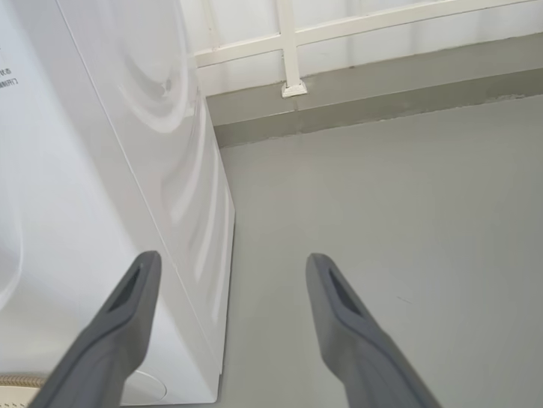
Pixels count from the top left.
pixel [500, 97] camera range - 998 millimeters.
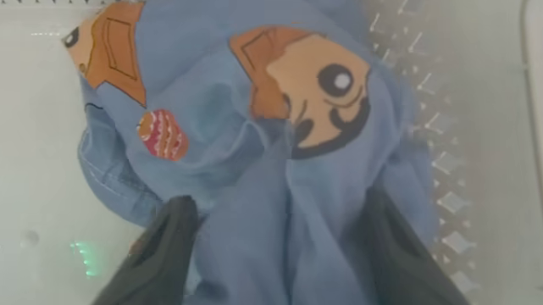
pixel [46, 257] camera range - 239 millimeters.
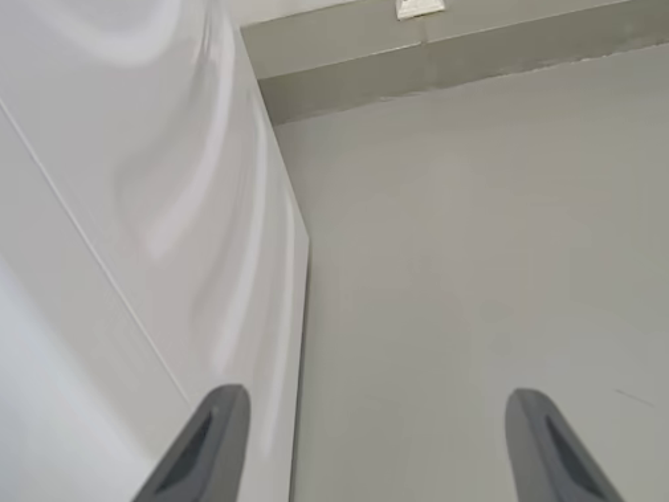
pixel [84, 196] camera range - 286 millimeters.
